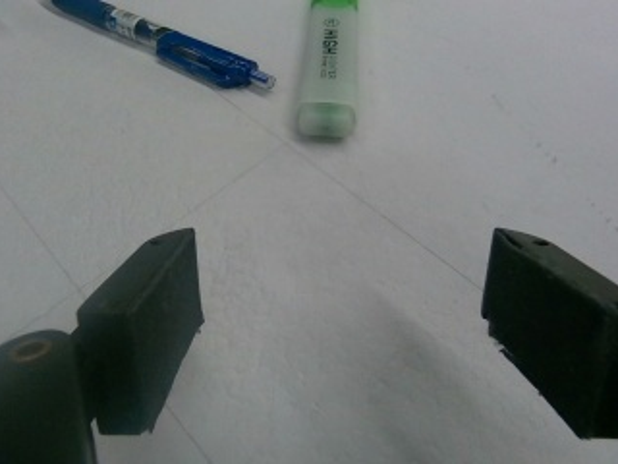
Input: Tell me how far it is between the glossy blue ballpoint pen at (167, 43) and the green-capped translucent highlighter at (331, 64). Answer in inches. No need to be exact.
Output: About 3in, straight-line.
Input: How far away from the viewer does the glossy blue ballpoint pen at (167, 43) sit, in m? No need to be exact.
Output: The glossy blue ballpoint pen at (167, 43) sits about 0.19m away.
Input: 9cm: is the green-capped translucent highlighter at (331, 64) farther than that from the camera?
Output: yes
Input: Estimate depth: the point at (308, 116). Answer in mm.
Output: That's 164mm.
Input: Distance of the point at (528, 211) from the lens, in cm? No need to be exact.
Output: Somewhere near 16cm.
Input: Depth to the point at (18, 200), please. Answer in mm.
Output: About 154mm.
